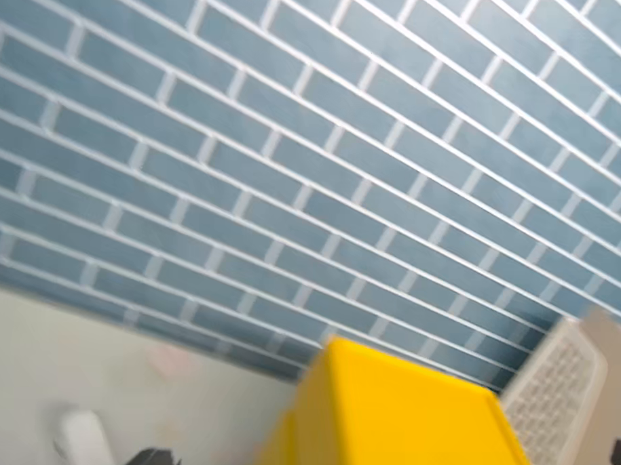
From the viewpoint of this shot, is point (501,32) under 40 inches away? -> yes
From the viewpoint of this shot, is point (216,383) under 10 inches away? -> no
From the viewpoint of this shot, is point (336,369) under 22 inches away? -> yes
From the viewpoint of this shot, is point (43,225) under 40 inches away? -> yes
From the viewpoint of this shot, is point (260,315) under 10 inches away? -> no
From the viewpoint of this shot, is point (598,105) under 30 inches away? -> yes
